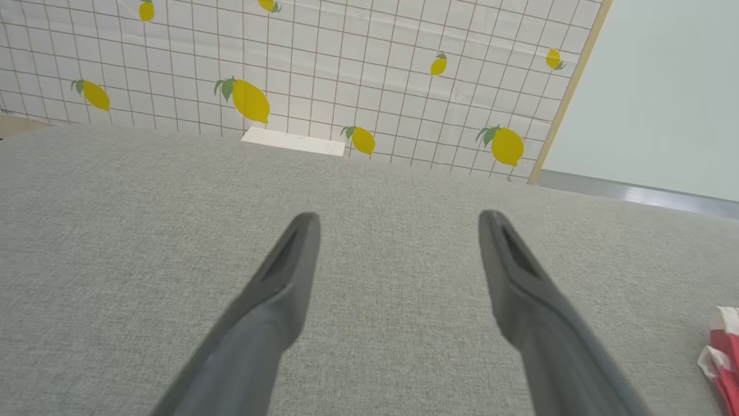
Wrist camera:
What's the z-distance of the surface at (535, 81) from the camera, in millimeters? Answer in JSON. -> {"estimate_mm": 828}
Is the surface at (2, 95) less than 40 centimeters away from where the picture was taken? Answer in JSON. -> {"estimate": false}
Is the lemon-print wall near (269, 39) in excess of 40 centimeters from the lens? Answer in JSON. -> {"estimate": true}
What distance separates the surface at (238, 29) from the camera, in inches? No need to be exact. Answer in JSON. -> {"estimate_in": 31}
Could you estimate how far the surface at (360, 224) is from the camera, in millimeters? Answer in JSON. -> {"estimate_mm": 305}
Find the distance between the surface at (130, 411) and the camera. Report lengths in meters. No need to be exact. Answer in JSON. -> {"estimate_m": 0.17}
